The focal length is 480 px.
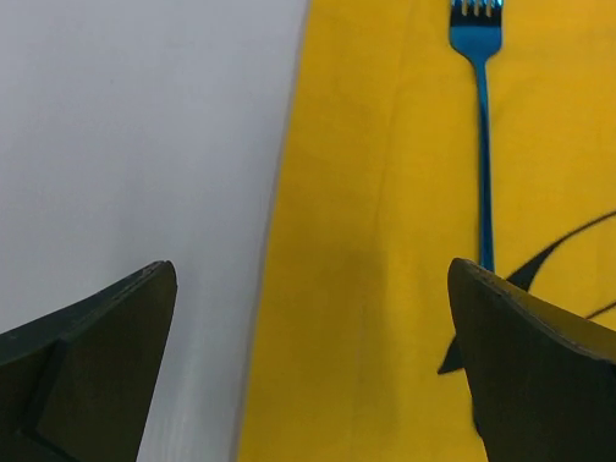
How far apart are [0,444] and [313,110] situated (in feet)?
0.535

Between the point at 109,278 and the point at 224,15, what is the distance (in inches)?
4.91

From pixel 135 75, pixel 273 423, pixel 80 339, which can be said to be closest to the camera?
pixel 80 339

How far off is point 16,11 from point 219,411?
0.197 meters

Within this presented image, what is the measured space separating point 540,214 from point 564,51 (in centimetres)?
7.7

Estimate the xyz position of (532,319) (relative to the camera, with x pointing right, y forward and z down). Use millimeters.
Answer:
(45, 95, 18)

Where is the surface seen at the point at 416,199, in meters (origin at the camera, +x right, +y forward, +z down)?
(0.044, 0.196, -0.013)

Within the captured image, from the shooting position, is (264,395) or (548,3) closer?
(264,395)

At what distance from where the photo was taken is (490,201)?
196 mm

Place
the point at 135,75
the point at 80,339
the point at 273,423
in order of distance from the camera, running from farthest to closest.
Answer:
the point at 135,75, the point at 273,423, the point at 80,339

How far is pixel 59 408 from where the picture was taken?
8.4 cm

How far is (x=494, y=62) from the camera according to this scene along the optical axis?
0.681ft

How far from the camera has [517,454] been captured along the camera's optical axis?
0.101 metres

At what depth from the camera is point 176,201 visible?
195mm

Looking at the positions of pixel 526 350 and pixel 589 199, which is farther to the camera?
pixel 589 199

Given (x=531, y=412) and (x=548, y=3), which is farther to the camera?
(x=548, y=3)

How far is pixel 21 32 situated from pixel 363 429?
223mm

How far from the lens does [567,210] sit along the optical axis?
19.6 centimetres

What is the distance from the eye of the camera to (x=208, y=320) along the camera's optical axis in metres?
0.186

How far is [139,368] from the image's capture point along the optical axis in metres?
0.121

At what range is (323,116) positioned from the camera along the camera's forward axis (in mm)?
202

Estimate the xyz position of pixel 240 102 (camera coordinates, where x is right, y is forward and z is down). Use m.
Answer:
(-0.029, 0.203, -0.055)

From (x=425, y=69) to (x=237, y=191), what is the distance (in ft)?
0.321
